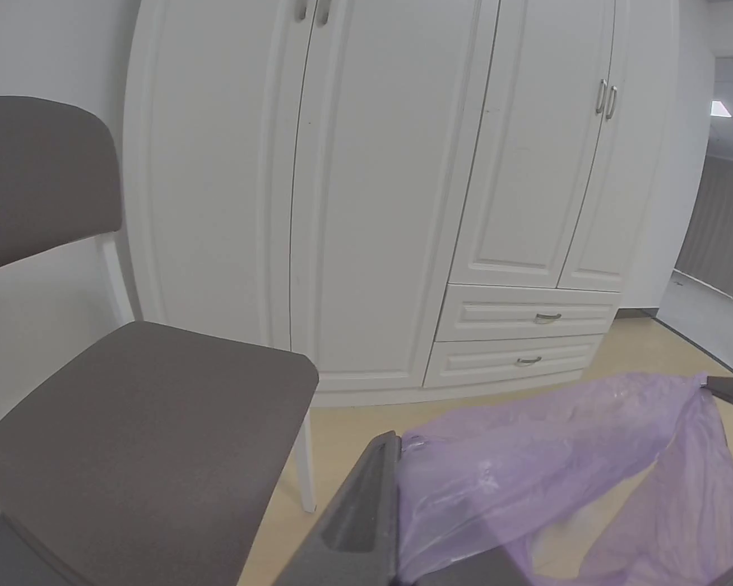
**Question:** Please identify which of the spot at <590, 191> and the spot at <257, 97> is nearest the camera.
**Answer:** spot at <257, 97>

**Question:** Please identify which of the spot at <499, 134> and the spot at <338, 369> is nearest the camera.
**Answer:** spot at <499, 134>

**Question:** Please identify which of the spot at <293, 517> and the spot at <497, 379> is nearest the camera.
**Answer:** spot at <293, 517>

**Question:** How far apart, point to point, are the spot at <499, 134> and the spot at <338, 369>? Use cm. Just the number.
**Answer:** 74.9

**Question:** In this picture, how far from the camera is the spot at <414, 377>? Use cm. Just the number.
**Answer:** 87.3

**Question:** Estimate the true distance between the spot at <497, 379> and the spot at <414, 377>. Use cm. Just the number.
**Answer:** 32.5

